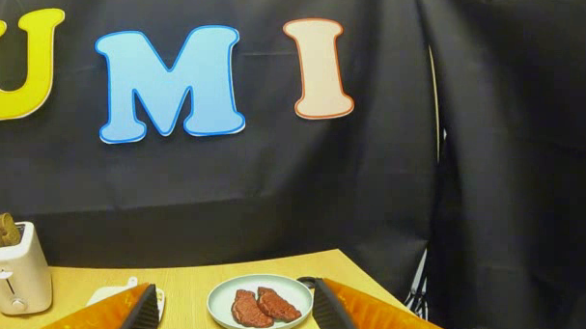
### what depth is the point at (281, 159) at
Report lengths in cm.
It's roughly 76.6cm from the lens.

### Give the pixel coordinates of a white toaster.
(17, 273)

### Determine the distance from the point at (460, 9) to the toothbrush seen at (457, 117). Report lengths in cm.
I can't find the toothbrush in this picture.

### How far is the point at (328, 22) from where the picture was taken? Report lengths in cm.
The depth is 79.1cm.

